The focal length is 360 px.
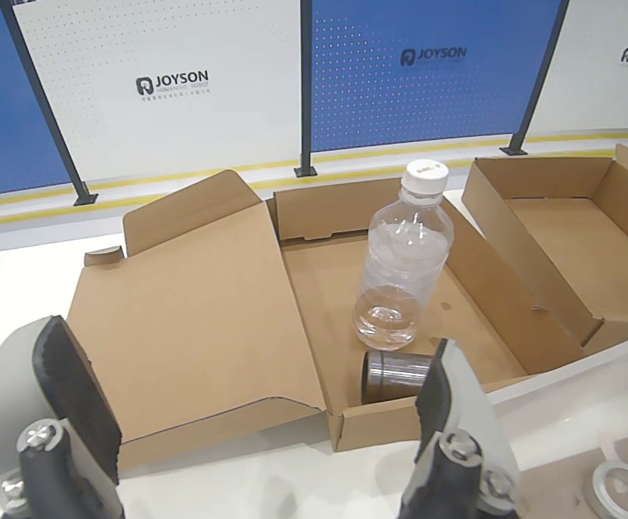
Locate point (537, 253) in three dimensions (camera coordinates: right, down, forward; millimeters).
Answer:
(233, -6, 420)

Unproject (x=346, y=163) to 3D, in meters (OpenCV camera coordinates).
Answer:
(0.202, -0.615, 2.528)

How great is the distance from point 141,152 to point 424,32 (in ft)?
5.586

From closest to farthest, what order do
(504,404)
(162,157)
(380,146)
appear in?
(504,404) < (162,157) < (380,146)

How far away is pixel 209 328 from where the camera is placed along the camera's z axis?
0.337m

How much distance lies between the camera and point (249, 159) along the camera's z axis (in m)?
2.374

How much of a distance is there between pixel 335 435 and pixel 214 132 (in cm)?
222.4

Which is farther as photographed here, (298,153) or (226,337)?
(298,153)

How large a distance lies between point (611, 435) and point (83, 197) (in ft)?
8.510

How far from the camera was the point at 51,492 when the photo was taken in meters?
0.060

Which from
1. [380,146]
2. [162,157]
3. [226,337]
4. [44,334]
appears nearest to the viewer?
[44,334]

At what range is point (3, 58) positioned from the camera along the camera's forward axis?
171.0 centimetres

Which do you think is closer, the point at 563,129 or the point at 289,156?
the point at 289,156

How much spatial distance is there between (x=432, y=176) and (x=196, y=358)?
0.239 metres

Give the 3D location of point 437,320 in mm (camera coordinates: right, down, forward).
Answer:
(134, 67, 415)

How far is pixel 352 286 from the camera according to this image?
0.451 m

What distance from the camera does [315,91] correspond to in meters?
2.235

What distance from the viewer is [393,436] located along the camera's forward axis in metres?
0.293

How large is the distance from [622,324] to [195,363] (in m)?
0.375

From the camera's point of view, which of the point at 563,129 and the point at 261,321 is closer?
the point at 261,321

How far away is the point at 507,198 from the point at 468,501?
0.621 metres

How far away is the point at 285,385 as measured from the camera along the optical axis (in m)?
0.275

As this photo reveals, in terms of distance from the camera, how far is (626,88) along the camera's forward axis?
8.504ft
